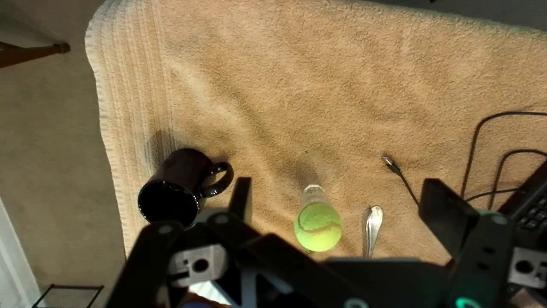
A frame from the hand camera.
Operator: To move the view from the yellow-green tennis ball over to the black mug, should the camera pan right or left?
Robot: left
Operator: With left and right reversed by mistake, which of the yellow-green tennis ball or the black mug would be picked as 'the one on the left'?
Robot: the yellow-green tennis ball
